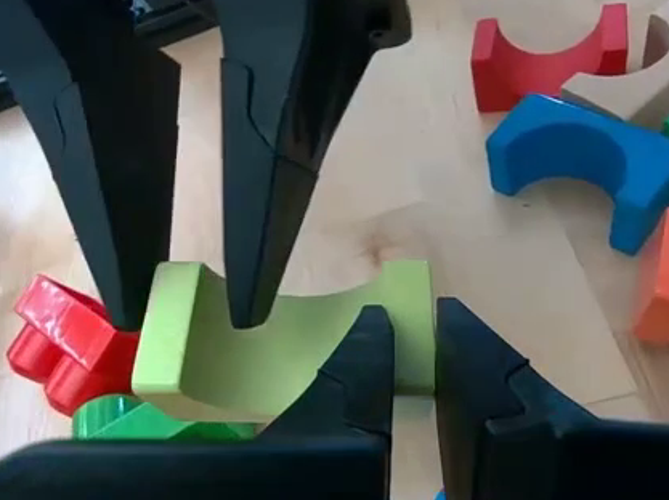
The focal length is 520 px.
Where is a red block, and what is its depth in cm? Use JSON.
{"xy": [515, 72], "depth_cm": 22.8}
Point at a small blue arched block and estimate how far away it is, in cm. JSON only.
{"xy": [555, 140], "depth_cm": 18.9}
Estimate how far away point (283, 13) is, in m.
0.086
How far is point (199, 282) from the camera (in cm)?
11.4
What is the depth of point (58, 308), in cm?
21.4
